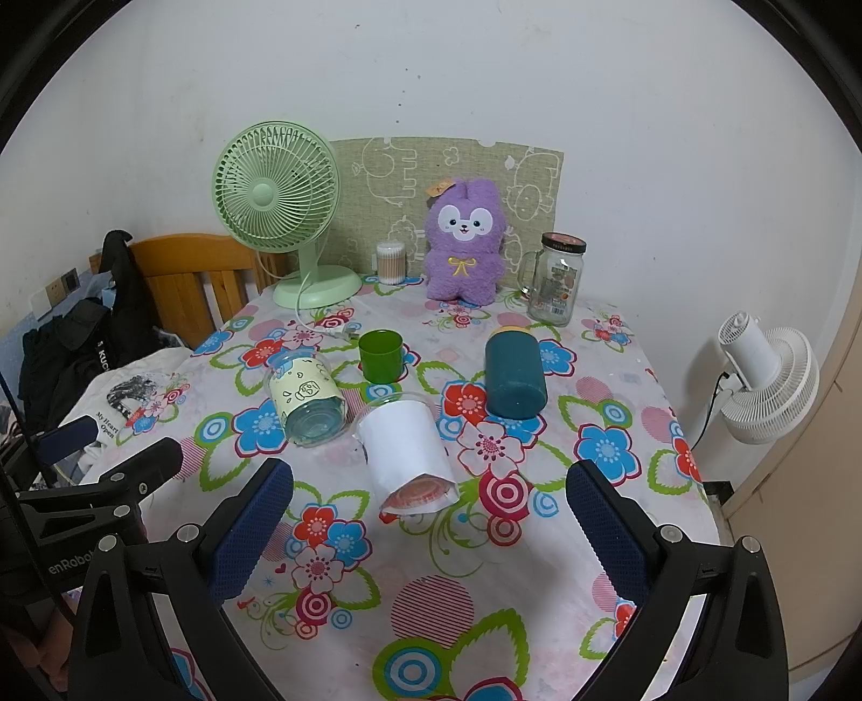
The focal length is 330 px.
### How wide should I open the fingers to get around the green cup?
A) 4.8 centimeters B) 8.3 centimeters
A)

### Looking at this picture, how long is the green cup?
A) 2.3 centimeters B) 11.7 centimeters C) 4.0 centimeters D) 6.8 centimeters
D)

### Camera distance of the green fan?
A) 38.6 centimeters B) 13.3 centimeters C) 7.8 centimeters D) 22.6 centimeters
A)

### Say the depth of the green cup.
A) 21.1 centimeters B) 37.5 centimeters
B)

